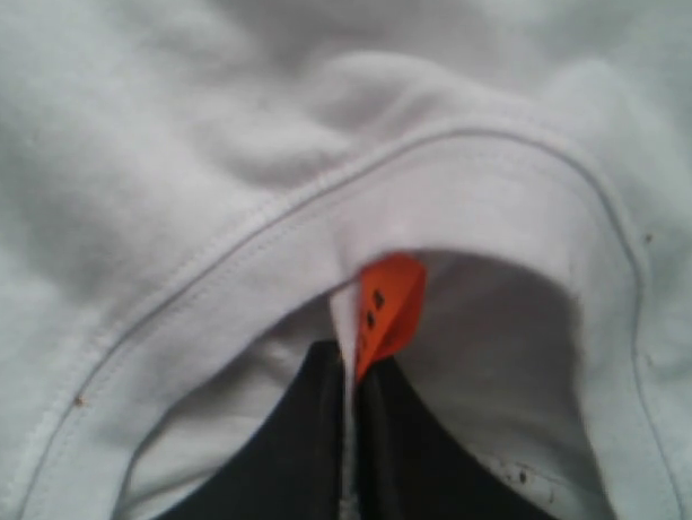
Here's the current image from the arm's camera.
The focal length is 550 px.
Q: what is distance between the surface at (129, 470) and the surface at (124, 152)
Round it.
A: 0.07 metres
Q: From the camera's point of view, is the surface at (278, 310) more than 0.08 metres away? Reply YES or NO.
A: YES
Q: If I drew a straight line from the surface at (563, 301) to the surface at (278, 310), how long would it be? Round it.
A: 0.06 metres
Q: Does the gap between the lens and the surface at (155, 404) exceed 0.3 metres? Reply YES or NO.
A: NO
Q: Checking: how far is the surface at (396, 214) from the surface at (412, 55)? Round it.
A: 0.03 metres
